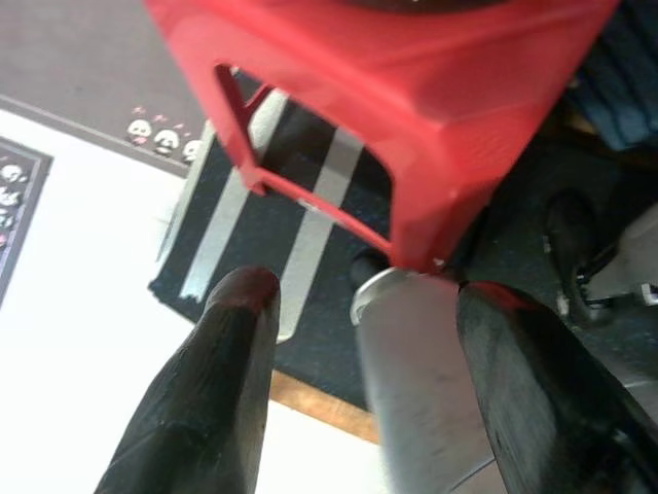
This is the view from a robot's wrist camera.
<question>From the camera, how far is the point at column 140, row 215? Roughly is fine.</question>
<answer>The depth is 68 cm.</answer>
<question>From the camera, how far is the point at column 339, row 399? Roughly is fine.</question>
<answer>The depth is 67 cm.</answer>
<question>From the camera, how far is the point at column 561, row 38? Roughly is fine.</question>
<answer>The depth is 21 cm.</answer>
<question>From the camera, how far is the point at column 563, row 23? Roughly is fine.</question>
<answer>The depth is 21 cm.</answer>
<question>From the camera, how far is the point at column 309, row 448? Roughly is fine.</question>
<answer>The depth is 67 cm.</answer>
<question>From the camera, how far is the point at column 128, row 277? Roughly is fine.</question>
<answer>The depth is 68 cm.</answer>
